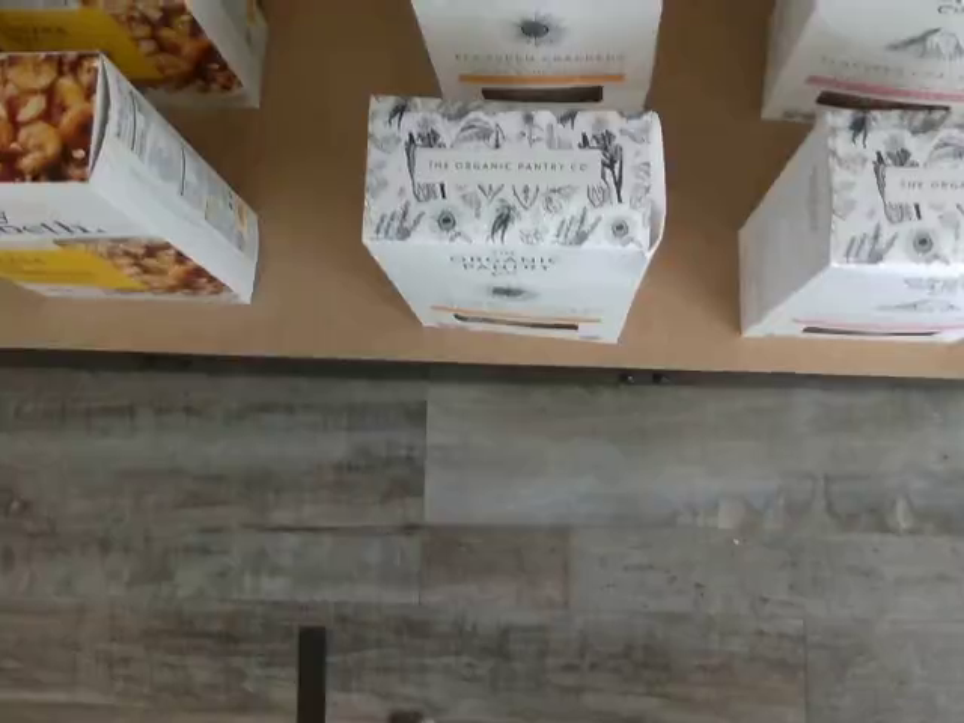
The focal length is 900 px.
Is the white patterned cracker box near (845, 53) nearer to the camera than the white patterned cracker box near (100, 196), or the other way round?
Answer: The white patterned cracker box near (100, 196).
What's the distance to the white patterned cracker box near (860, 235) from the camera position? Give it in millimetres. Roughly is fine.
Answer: 364 millimetres.
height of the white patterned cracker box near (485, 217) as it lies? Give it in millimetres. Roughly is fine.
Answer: 194 millimetres.
